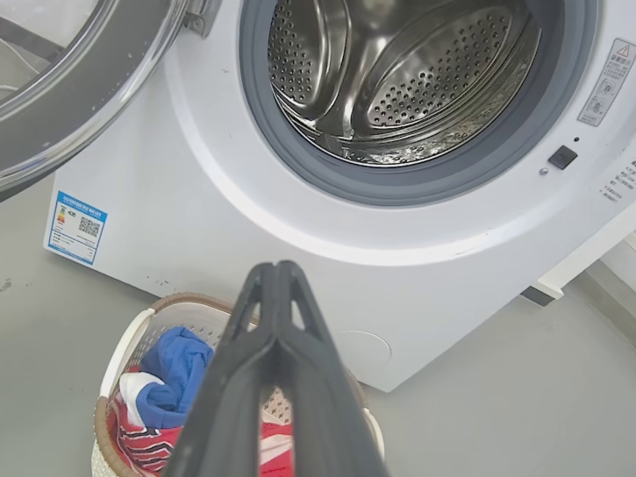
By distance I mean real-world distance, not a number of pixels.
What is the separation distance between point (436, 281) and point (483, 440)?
1.461 feet

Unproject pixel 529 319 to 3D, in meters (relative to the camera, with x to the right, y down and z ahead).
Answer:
(0.613, 0.238, 1.292)

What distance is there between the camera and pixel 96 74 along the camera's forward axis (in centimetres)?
30.5

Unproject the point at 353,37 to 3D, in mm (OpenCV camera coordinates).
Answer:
(62, -356, 773)

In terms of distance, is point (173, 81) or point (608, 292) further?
point (608, 292)

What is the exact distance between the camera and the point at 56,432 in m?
0.47

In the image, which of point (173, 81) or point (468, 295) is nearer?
point (173, 81)

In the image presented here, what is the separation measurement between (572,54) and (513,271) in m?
0.26

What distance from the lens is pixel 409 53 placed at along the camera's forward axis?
782 millimetres

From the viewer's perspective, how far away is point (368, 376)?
727 mm

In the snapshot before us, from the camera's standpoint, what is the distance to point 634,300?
1706 mm

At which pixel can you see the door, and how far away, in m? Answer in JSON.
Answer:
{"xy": [12, 144], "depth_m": 0.275}

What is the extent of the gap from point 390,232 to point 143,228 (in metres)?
0.33

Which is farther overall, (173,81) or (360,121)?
(360,121)

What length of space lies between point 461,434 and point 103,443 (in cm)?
67.9

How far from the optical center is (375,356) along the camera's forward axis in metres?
0.69

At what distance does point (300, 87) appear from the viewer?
820 millimetres

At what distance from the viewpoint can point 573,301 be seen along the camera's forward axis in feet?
5.12
